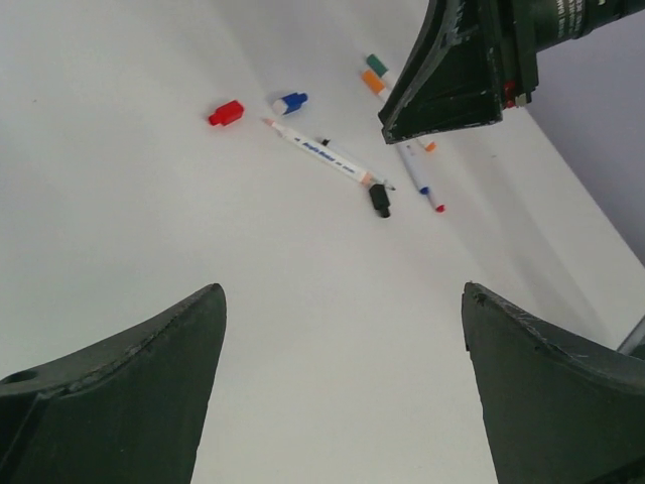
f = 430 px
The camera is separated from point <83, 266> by 28 centimetres.
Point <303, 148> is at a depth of 41 centimetres.
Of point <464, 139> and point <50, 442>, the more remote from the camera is point <464, 139>.
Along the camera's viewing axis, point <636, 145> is 62 centimetres out.
